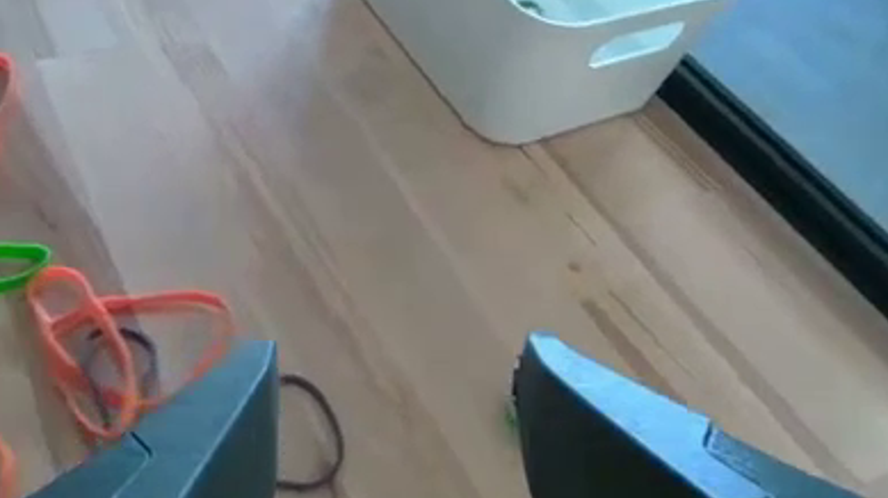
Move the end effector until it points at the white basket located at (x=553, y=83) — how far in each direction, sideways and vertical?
right by 9.1 cm, then up by 0.3 cm
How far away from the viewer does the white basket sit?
approx. 34.6 cm
